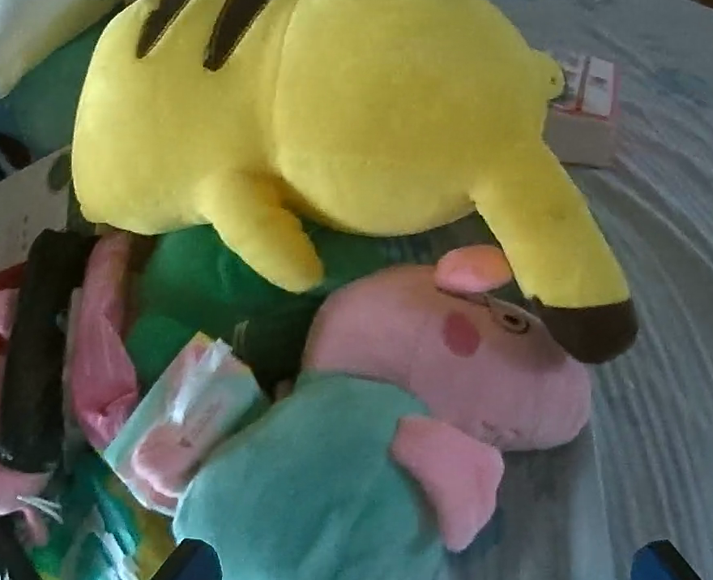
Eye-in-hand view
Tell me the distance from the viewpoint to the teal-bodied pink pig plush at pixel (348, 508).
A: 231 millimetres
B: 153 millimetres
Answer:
B
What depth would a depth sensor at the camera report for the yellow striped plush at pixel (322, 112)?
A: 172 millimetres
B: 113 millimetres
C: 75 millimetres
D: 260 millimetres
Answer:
A
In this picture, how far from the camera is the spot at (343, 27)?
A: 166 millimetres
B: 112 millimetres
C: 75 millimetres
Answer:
A
